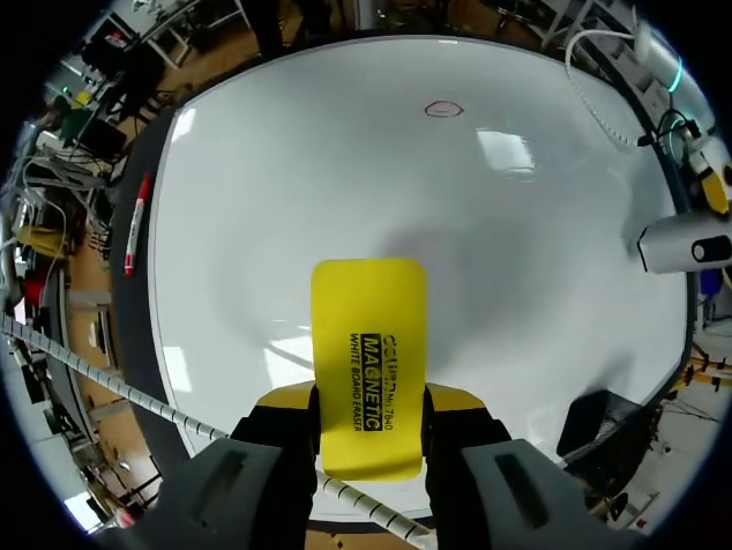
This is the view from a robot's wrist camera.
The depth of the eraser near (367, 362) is 9 centimeters.
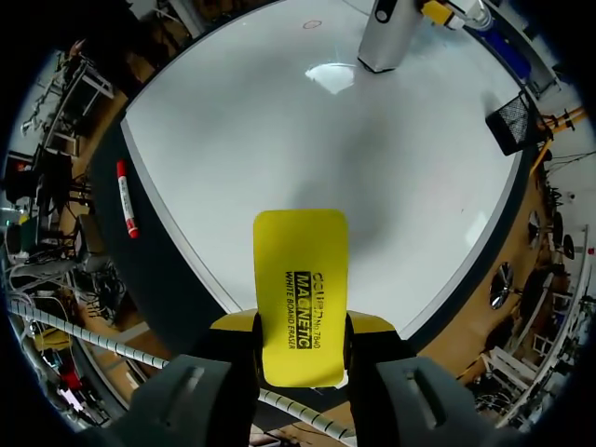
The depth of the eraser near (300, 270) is 9 centimeters.
